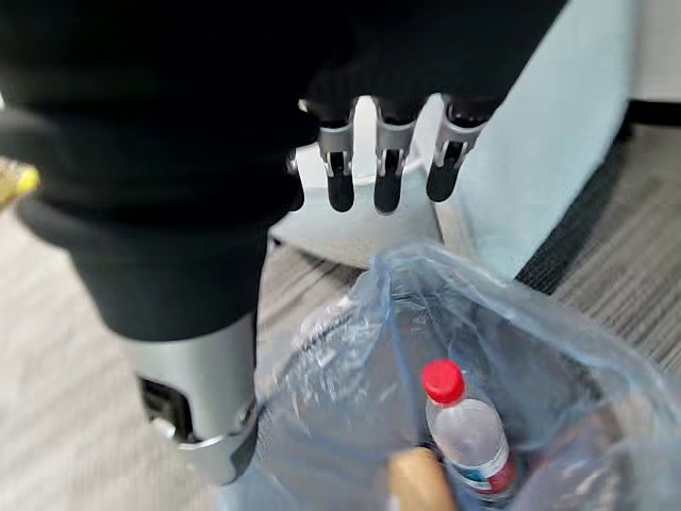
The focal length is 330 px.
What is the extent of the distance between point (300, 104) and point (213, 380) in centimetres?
7.9

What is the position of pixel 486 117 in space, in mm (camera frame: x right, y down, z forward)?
(51, -49, 107)

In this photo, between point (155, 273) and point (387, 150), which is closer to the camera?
point (155, 273)

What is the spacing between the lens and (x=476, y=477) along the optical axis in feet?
0.856

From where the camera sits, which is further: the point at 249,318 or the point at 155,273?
the point at 249,318

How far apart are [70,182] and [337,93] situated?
0.053 meters

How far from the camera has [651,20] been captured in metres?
0.535

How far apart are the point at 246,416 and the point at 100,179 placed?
0.282 ft

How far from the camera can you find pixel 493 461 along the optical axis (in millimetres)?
248

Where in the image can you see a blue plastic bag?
(532,350)

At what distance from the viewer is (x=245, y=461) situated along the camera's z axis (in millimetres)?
125

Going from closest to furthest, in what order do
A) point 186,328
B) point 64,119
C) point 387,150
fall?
1. point 64,119
2. point 186,328
3. point 387,150

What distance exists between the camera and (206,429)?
0.353 feet

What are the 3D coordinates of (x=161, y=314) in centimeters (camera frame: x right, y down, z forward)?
(-4.1, 1.1, 8.2)

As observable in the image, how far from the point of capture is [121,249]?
0.068 meters

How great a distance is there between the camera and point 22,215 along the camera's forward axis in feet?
0.218

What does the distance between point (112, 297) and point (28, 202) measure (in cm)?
2.5

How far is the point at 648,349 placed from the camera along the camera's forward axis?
376mm
